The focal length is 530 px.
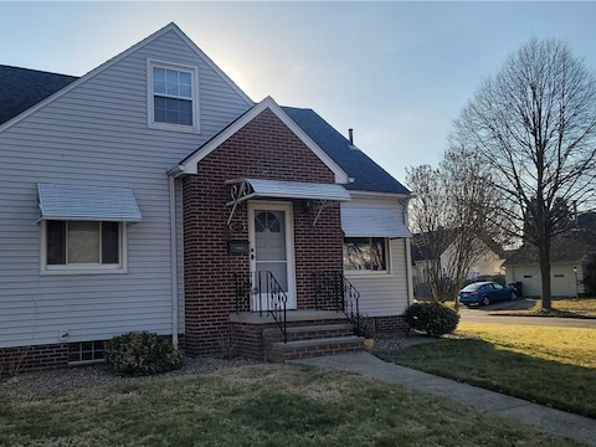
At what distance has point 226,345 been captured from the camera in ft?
34.4

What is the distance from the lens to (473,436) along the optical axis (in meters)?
5.52

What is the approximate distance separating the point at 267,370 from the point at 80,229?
460 cm

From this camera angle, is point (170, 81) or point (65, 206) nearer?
point (65, 206)

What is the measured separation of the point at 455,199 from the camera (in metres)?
22.4

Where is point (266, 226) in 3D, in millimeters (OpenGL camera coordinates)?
(-699, -68, -11620)

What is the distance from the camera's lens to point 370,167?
51.0 feet

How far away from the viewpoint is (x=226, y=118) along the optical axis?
1197 cm

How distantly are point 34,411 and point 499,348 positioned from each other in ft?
28.7

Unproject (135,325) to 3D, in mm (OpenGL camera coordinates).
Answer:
(-3197, -2020, -10332)

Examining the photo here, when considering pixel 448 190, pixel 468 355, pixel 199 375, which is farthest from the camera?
pixel 448 190

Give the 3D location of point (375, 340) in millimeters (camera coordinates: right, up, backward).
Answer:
(1778, -2702, -12351)

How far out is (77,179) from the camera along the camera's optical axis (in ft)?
32.9

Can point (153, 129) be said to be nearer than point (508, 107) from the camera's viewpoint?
Yes

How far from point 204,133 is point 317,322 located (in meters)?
4.76

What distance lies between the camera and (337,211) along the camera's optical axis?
12.4 meters

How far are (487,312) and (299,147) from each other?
21.6 m

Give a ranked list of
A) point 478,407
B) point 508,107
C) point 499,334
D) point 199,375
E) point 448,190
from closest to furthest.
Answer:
point 478,407, point 199,375, point 499,334, point 448,190, point 508,107

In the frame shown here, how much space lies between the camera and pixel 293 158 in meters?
11.8

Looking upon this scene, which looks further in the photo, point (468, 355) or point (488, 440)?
point (468, 355)

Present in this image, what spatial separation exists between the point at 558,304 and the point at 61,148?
28.1m

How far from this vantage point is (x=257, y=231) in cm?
1149

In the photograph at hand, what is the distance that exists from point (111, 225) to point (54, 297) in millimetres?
1712
